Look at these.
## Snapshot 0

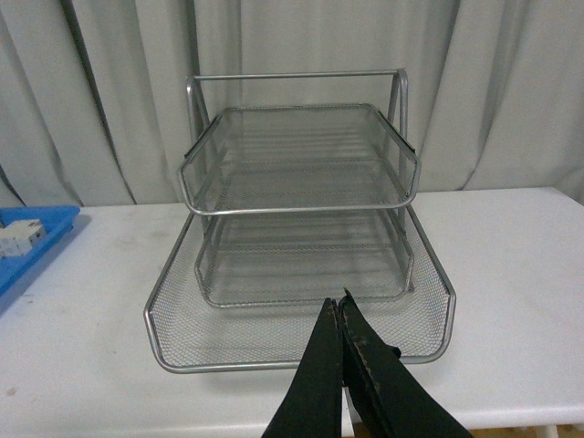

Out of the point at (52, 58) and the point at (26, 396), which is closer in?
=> The point at (26, 396)
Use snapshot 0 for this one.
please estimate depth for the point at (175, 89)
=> About 0.59 m
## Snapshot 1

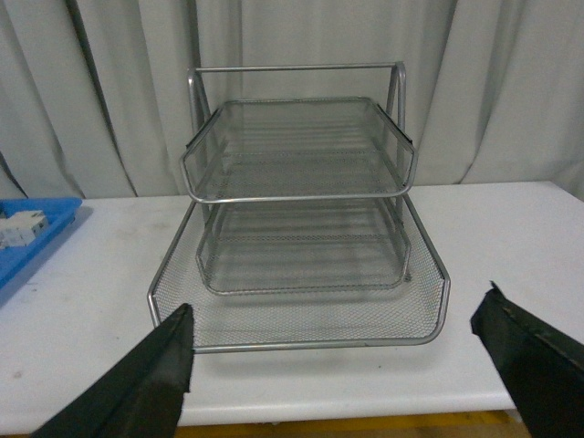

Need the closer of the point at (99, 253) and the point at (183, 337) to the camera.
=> The point at (183, 337)
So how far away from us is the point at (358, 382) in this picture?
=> About 0.37 m
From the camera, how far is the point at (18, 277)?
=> About 0.53 m
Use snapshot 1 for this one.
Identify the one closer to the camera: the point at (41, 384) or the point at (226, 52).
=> The point at (41, 384)
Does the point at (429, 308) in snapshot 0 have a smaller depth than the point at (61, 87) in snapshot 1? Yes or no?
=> Yes
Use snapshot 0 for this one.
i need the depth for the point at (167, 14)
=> About 0.53 m
